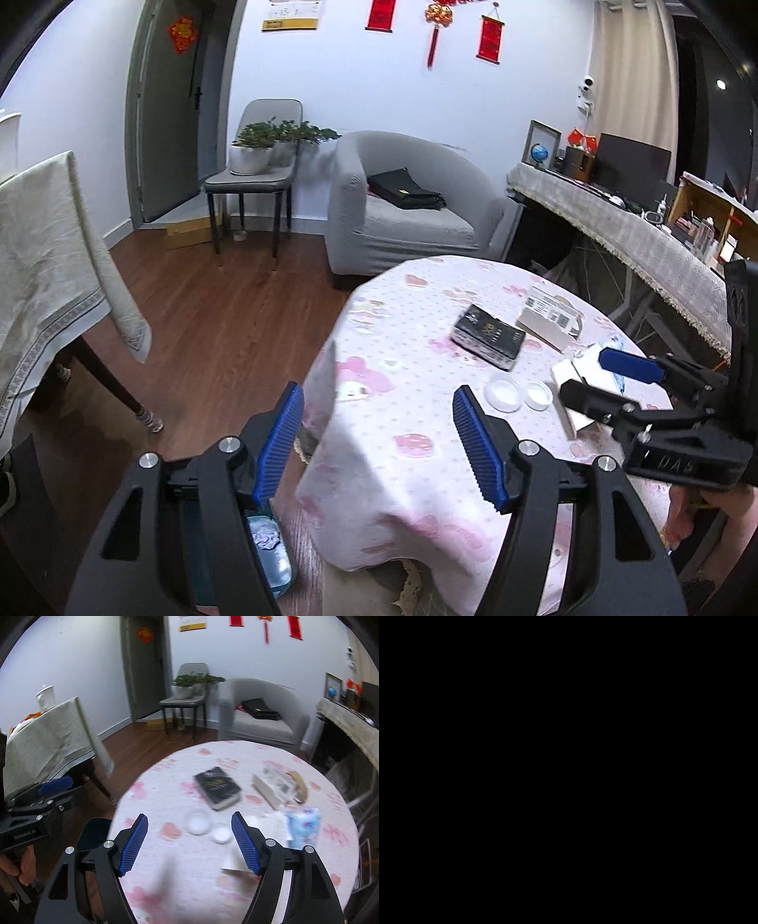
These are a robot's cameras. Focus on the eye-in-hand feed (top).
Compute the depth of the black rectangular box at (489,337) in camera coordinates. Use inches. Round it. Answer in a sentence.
From where the picture was taken, the black rectangular box at (489,337) is about 11 inches away.
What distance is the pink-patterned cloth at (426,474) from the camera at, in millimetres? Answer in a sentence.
In this image, the depth of the pink-patterned cloth at (426,474) is roughly 177 millimetres.
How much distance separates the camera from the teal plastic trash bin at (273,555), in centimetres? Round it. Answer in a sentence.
The camera is separated from the teal plastic trash bin at (273,555) by 44 centimetres.
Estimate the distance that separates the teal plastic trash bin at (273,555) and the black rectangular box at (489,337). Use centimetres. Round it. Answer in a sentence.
From the teal plastic trash bin at (273,555) to the black rectangular box at (489,337) it is 62 centimetres.
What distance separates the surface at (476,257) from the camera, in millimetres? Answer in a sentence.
The range from the camera to the surface at (476,257) is 1217 millimetres.
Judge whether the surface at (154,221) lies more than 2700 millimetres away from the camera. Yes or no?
No.
